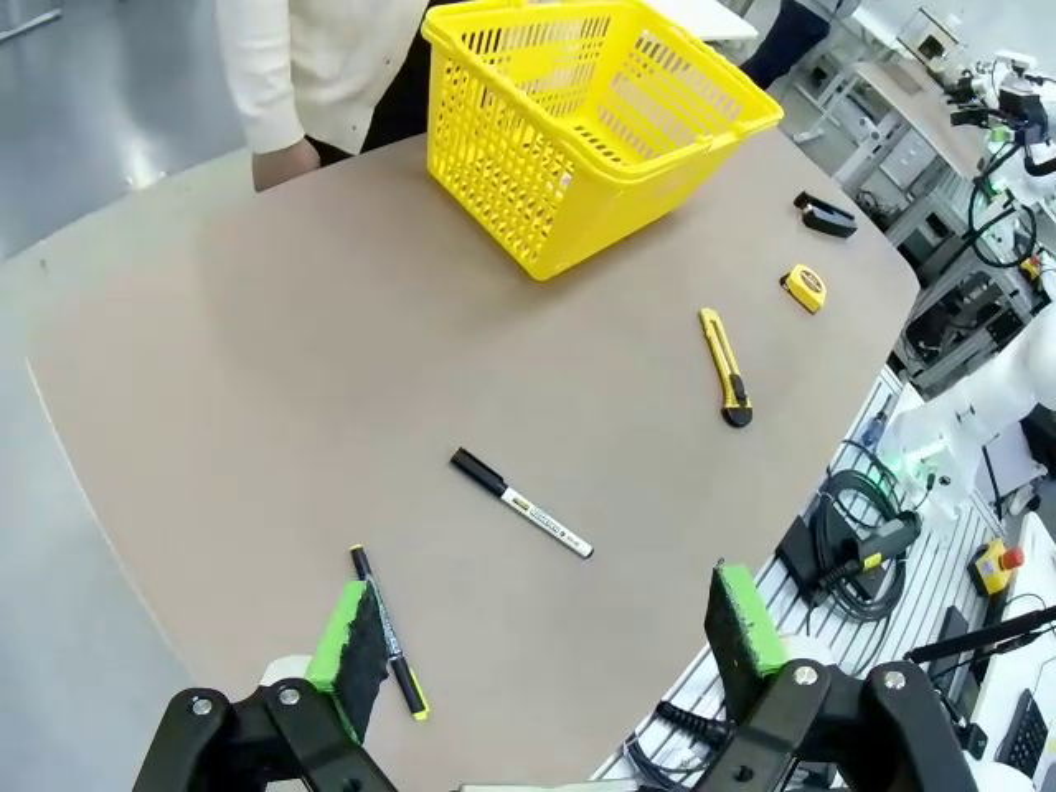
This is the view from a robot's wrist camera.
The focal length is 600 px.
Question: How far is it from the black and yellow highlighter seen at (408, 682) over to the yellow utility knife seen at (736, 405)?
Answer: 418 millimeters

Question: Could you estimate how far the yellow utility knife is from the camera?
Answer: 596 millimeters

